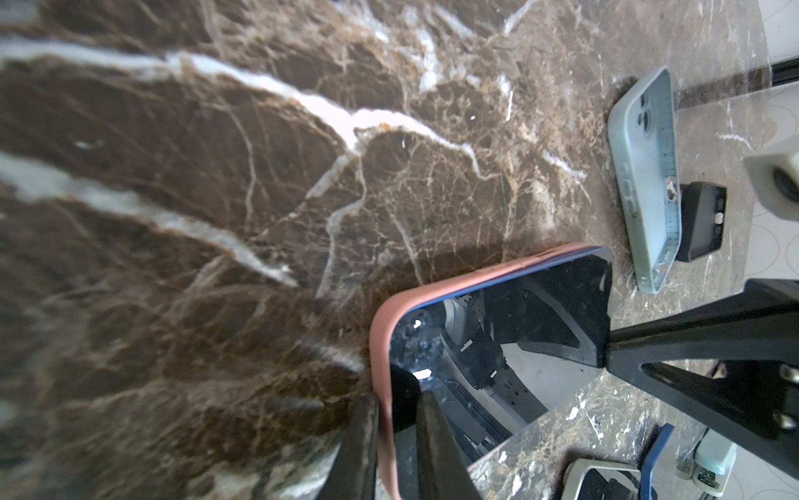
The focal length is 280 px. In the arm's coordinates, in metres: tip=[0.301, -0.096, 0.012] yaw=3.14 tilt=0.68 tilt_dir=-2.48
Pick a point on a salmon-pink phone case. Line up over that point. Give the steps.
Salmon-pink phone case: at (423, 296)
Spot straight below the gripper: (393, 411)
Gap right in the image ≈ 0.009 m
Gap up in the image ≈ 0.037 m
Image right, in the arm's axes = (cos(yaw), sin(yaw)) = (cos(3.14), sin(3.14)) = (-1.000, 0.002)
Image up, in the arm's axes = (-sin(yaw), cos(yaw)) = (-0.002, -1.000)
Move = gap right · image right + gap up · image up = 0.009 · (-1.000, 0.002) + 0.037 · (-0.002, -1.000) = (-0.009, -0.037) m
New position = tip + move = (0.301, -0.096) + (-0.009, -0.037) = (0.292, -0.133) m
Length of the move = √((-0.009)² + (-0.037)²) = 0.038 m
Lined up to begin with (within 0.02 m)? 0.038 ≥ 0.02, so no
